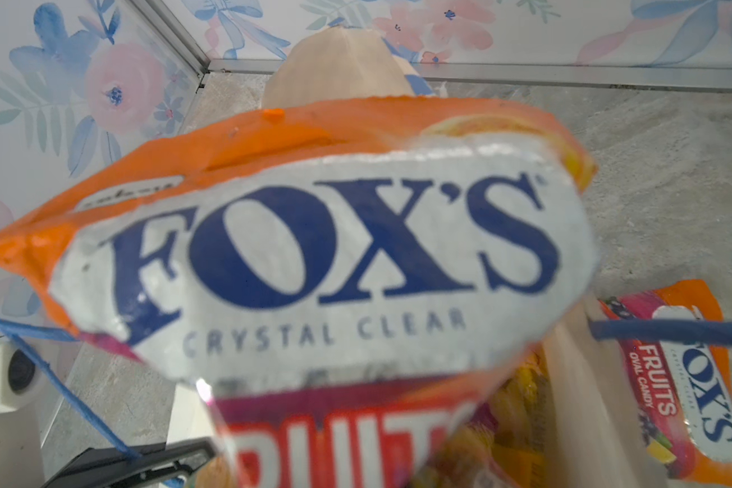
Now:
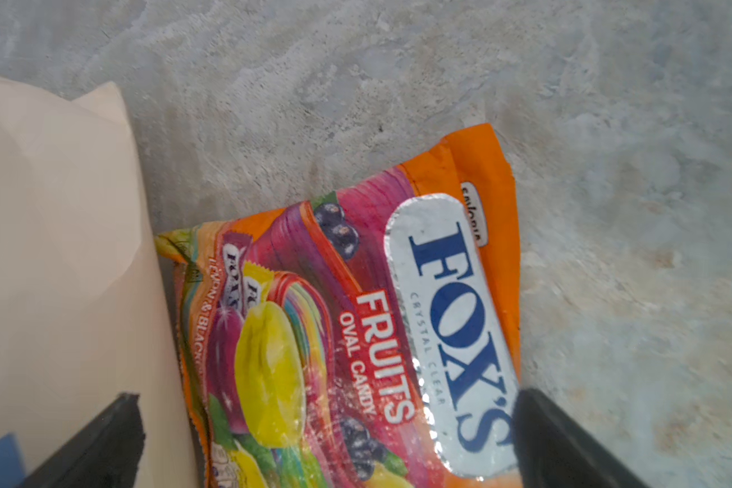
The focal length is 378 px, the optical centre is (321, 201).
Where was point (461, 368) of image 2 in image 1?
[703, 392]
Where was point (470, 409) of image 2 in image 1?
[709, 415]
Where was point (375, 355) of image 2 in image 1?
[652, 376]
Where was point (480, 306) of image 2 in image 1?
[710, 364]
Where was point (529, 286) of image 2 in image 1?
[731, 370]
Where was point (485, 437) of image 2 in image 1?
[720, 434]
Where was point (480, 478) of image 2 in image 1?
[717, 459]
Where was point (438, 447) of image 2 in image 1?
[690, 433]
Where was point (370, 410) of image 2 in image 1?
[650, 405]
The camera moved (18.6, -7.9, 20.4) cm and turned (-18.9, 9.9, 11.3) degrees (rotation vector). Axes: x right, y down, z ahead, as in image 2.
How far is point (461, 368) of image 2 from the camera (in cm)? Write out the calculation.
In image 1: (703, 392)
Lens distortion: small, but non-square pixels can throw off triangulation
Estimated depth ~ 13.2 cm
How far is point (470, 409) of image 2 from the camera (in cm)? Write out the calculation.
In image 1: (709, 415)
Lens distortion: small, but non-square pixels can throw off triangulation
Estimated depth ~ 13.2 cm
